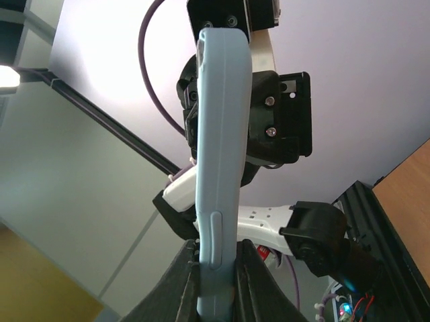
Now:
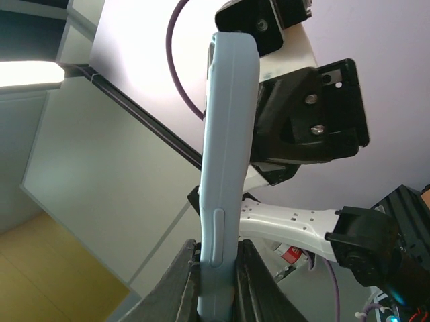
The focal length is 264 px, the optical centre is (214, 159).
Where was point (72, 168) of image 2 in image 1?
[35, 177]
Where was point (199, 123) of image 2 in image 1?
[165, 127]
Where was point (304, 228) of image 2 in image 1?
[261, 224]
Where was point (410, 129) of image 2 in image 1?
[361, 127]
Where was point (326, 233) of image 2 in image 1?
[280, 228]
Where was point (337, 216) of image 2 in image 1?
[291, 211]
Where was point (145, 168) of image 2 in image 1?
[112, 174]
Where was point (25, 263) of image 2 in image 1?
out of view
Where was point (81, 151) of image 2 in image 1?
[44, 160]
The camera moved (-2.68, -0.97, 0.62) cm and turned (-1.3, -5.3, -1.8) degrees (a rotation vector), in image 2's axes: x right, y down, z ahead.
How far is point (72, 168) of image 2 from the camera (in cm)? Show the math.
In image 1: (35, 177)
Lens distortion: small
With the camera's turn undone = (35, 177) rotated by (1.3, 5.3, 1.8) degrees = (68, 165)
Parallax in x = 68 − 72 = -4 px, too small to triangulate
Depth by eye ≈ 121.3 cm
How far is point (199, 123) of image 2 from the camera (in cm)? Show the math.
In image 1: (165, 127)
Lens distortion: small
With the camera's turn undone = (165, 127) rotated by (1.3, 5.3, 1.8) degrees = (191, 120)
Parallax in x = 191 − 199 = -8 px, too small to triangulate
Depth by eye ≈ 76.9 cm
